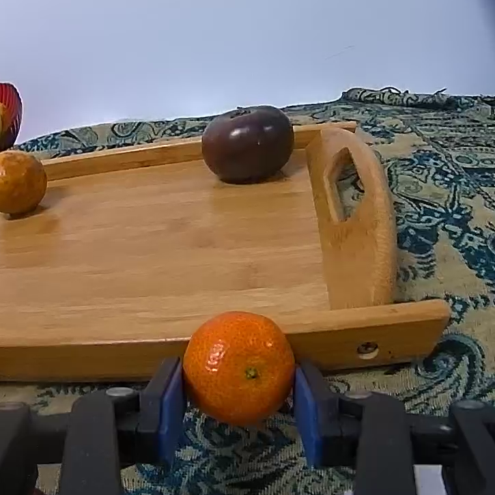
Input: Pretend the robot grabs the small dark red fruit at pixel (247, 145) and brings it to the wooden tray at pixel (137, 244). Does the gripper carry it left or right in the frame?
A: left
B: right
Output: A
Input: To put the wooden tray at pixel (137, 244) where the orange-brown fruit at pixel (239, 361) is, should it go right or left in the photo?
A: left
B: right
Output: B
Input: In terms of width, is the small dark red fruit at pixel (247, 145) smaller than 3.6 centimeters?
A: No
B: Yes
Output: A
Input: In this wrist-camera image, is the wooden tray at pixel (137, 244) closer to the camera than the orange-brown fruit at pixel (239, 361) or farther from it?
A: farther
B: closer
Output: A
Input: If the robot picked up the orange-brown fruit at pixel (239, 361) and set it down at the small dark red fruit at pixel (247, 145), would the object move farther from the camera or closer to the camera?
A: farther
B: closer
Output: A
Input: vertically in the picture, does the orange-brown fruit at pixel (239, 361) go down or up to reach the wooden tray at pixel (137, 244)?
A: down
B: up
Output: B
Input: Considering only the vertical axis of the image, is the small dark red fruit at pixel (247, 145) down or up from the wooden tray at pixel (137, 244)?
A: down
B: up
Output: B
